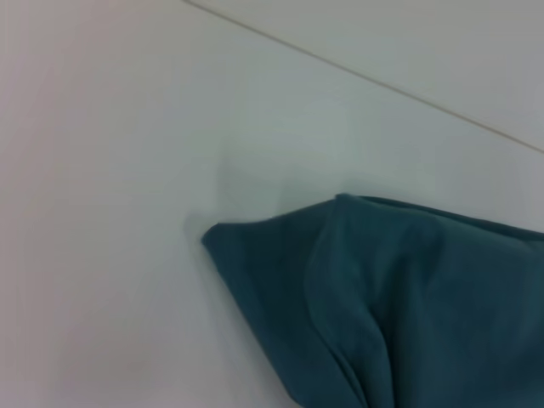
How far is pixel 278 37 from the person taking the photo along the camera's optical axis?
11.33 inches

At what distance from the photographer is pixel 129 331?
19.7cm

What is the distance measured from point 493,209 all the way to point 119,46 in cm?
21.5

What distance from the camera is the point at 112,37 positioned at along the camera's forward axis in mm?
249

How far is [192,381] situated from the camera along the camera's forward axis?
0.198 meters

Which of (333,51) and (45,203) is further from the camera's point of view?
(333,51)

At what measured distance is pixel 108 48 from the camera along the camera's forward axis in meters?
0.245

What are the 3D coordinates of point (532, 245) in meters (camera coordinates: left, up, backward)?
(-0.146, -0.021, -0.288)

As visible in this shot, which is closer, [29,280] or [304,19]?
[29,280]

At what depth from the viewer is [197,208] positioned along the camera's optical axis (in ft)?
0.747

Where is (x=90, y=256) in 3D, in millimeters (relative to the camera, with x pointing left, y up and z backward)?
(69, -19, -203)

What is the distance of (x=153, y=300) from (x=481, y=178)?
0.649 ft

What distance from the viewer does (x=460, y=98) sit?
31.9 centimetres

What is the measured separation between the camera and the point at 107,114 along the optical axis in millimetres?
231

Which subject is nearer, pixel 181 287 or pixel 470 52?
pixel 181 287

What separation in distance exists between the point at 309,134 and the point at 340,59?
0.059m

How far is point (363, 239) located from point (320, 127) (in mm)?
64
